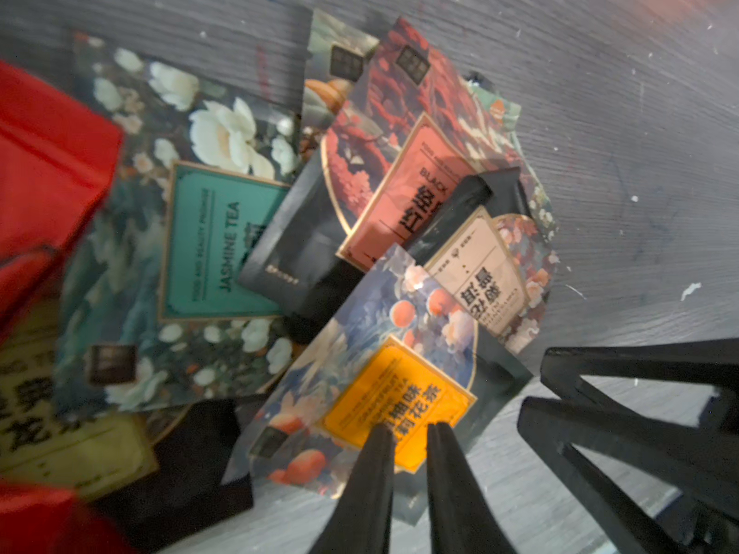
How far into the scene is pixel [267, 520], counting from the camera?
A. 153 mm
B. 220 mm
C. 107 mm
C
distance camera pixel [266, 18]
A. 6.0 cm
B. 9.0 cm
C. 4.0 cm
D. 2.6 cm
B
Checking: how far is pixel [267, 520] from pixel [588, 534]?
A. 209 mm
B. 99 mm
A
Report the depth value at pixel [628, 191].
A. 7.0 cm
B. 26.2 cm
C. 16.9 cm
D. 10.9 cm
C
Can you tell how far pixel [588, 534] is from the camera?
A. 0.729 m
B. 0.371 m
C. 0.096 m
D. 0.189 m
D
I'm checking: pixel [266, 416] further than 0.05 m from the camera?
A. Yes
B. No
A
